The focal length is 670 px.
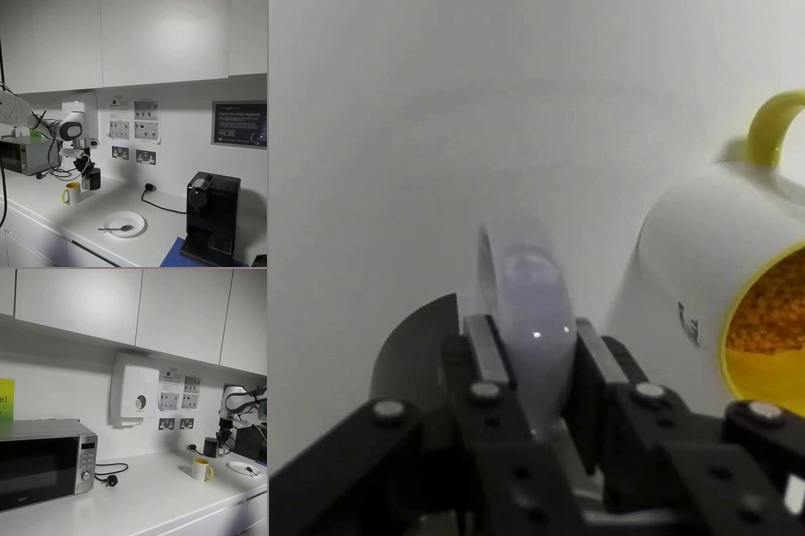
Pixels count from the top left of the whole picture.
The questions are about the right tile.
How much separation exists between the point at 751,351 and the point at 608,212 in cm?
8.9

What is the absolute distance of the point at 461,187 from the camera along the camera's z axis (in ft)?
1.039

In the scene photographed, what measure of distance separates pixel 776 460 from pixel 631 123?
0.219 meters

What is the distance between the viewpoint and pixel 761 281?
0.294m

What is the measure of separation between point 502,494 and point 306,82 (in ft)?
0.804

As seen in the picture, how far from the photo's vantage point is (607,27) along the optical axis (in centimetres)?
30.1

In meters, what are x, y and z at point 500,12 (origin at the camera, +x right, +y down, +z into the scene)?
(-0.016, -0.109, 0.290)

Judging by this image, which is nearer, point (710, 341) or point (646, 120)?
point (710, 341)

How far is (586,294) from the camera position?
35.0 centimetres

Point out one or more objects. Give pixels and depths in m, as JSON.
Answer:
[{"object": "white-and-yellow mug", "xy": [699, 238], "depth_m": 0.291}]

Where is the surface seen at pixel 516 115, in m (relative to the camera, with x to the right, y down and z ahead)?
(-0.010, -0.069, 0.308)

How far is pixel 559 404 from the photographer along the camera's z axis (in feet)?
0.539

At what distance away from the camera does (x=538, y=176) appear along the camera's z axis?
32.1cm

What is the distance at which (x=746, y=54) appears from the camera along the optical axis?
31.7cm

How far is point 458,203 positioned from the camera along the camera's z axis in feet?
1.048

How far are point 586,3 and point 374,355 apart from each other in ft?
0.642

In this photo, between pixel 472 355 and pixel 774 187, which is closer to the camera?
pixel 472 355
